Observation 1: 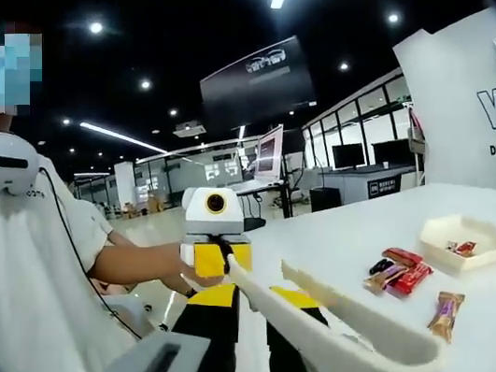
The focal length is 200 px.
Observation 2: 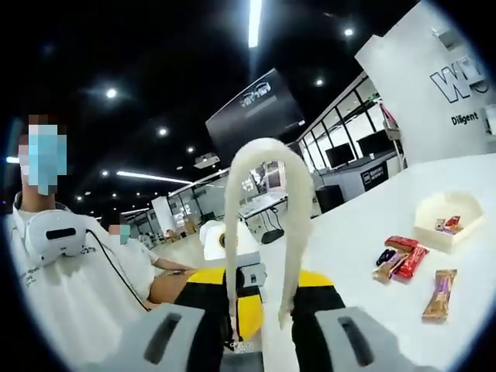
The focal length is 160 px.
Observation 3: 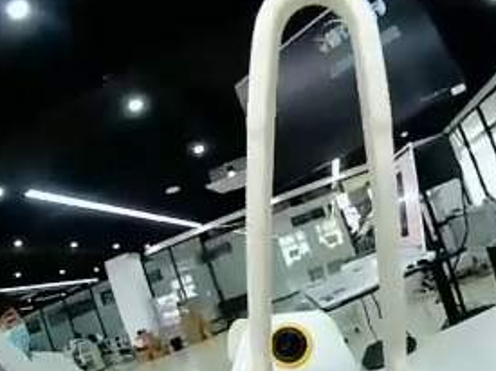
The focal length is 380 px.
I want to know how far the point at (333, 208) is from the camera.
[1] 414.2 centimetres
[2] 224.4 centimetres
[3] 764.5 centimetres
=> 1
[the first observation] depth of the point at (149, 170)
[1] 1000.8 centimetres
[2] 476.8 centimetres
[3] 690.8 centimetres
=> 2
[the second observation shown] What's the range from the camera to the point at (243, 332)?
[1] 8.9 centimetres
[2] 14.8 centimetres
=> 1
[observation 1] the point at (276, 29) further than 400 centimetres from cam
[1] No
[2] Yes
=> 1
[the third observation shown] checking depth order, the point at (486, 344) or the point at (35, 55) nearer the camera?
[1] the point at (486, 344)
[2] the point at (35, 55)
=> 1
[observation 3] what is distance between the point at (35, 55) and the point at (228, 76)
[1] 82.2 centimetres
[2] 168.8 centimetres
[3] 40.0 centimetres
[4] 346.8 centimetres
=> 2
